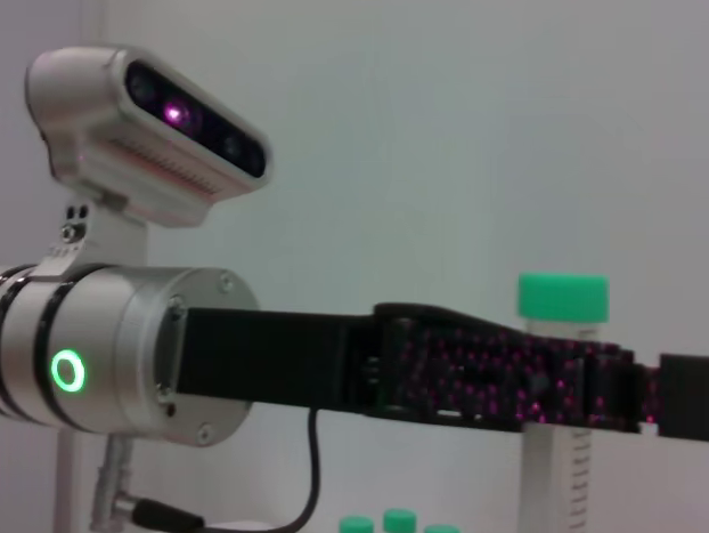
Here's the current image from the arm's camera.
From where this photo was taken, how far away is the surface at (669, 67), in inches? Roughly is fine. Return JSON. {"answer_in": 18}
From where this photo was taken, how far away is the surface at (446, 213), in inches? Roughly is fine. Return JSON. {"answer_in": 24}
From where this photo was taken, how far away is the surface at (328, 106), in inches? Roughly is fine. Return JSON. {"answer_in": 28}
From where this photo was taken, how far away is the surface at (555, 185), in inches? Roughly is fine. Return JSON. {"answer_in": 20}
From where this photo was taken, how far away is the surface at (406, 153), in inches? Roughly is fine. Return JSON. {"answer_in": 25}
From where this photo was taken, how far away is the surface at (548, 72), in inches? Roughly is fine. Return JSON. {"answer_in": 21}
